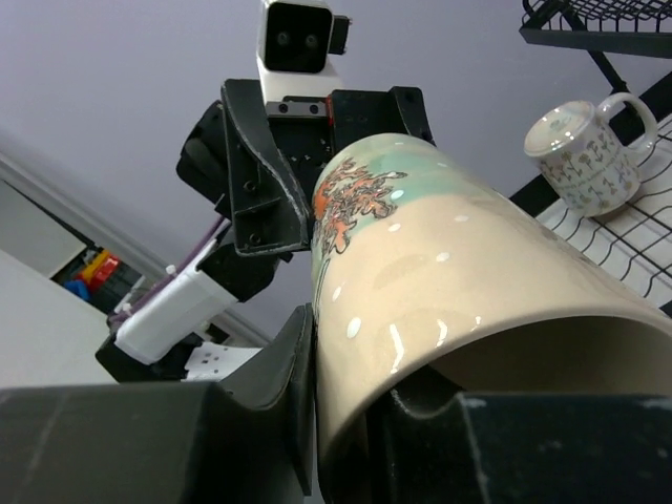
Quick one: depth of the spot at pixel (278, 485)?
Answer: Its depth is about 6.3 cm.
Give me the range from the camera to the spot at pixel (624, 306).
Answer: 7.8 cm.
What depth does the camera see the spot at pixel (355, 74) at?
Answer: About 59.4 cm.
Let me know the depth of the spot at pixel (494, 321).
Answer: 7.5 cm or so.
I need to know: is the spot at pixel (251, 129) over 10 cm from the camera?
Answer: Yes.
Is the spot at pixel (507, 245) more distant from the camera than 6 cm?
Answer: Yes.
Could you estimate how far the spot at pixel (631, 164) is from the camera?
Answer: I'd estimate 47.8 cm.
Between the spot at pixel (278, 485) and the spot at pixel (251, 129), what's the distance?
Answer: Best guess: 19.2 cm.
